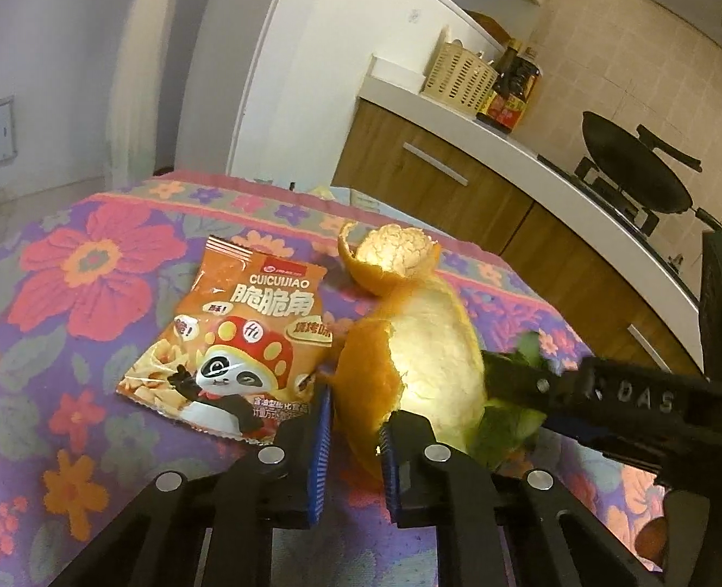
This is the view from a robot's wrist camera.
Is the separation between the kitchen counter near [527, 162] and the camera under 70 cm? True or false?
true
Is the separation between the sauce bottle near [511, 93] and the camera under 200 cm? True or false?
true
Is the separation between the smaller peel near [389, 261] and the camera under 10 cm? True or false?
false
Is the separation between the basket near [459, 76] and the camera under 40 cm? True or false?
false
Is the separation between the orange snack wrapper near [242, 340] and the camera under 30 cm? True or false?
true
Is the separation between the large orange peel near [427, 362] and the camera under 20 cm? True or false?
true
